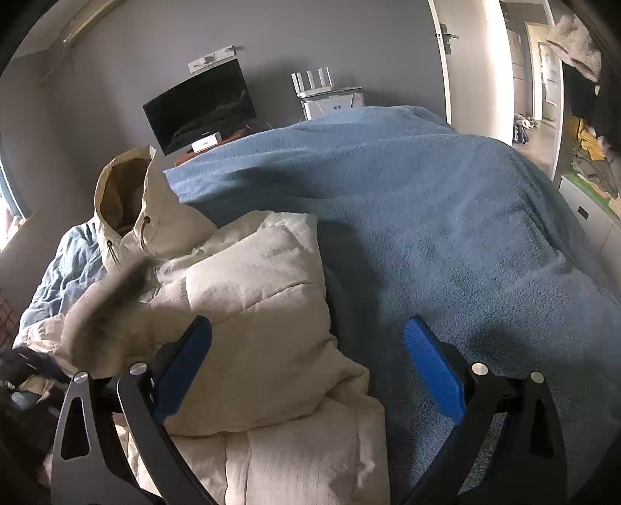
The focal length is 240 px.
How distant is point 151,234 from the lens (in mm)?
314

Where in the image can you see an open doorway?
(531, 97)

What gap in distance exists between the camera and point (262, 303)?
21.4 centimetres

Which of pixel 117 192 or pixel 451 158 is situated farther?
pixel 117 192

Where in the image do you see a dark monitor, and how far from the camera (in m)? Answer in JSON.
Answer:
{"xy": [198, 105], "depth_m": 1.240}

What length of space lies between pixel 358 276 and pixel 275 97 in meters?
1.626

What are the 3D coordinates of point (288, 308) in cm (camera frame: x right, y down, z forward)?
(-1.8, 4.8, 20.6)

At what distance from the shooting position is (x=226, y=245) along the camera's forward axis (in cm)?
32.5

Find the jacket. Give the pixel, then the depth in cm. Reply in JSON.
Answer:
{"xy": [265, 310], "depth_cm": 20.7}

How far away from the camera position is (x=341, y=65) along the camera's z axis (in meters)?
1.277

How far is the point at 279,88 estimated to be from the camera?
136.6 centimetres

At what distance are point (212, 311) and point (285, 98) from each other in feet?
5.428

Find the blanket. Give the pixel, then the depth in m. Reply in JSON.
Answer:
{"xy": [446, 217], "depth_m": 0.254}

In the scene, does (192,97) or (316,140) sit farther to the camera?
(192,97)

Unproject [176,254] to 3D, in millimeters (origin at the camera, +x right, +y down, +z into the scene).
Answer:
(-209, 0, 339)

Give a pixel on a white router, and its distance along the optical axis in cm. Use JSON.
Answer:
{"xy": [314, 92], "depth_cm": 128.2}

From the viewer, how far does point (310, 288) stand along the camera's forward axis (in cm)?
22.5

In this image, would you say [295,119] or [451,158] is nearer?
[451,158]

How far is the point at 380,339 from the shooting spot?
190 mm

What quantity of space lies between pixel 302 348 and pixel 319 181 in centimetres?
29.0

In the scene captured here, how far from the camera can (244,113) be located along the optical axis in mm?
1345

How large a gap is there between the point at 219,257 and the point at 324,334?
162 millimetres
